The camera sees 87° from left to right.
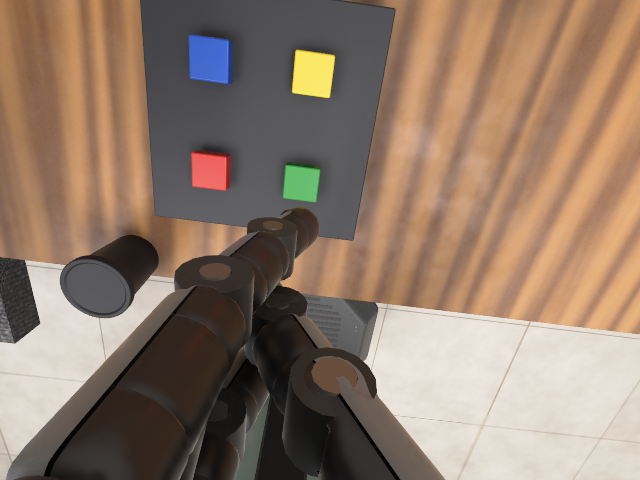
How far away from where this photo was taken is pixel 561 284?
474mm

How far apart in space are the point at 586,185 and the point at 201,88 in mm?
467

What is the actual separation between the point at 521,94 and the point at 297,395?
0.431 metres

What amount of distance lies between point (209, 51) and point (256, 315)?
30.7 centimetres

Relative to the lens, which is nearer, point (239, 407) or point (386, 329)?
point (239, 407)

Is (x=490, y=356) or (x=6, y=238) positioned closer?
(x=6, y=238)

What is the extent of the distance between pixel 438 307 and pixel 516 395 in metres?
1.440

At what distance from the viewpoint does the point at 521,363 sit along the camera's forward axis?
1.485 metres

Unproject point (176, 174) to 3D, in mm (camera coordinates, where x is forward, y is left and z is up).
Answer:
(380, 162, 74)

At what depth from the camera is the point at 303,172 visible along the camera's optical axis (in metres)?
0.360

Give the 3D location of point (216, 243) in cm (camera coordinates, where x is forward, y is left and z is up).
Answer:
(45.9, 14.1, -0.5)

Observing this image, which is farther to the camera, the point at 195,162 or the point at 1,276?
the point at 1,276

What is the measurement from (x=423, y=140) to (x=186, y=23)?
0.278m

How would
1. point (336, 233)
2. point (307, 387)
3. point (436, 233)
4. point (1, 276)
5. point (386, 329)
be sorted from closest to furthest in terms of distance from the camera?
point (307, 387)
point (336, 233)
point (436, 233)
point (1, 276)
point (386, 329)

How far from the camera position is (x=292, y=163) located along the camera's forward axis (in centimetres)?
36.6

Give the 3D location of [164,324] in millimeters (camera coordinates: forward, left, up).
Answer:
(58, 27, -15)

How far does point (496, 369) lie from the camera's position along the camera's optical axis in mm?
1502

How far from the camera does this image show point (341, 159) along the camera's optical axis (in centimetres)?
37.0

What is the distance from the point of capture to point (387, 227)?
1.460 ft

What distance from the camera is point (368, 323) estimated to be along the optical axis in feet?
3.728

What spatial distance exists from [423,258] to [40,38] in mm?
518

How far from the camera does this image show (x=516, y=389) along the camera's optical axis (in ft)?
5.072

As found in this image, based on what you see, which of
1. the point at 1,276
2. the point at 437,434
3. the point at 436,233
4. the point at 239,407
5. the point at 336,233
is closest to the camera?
the point at 239,407
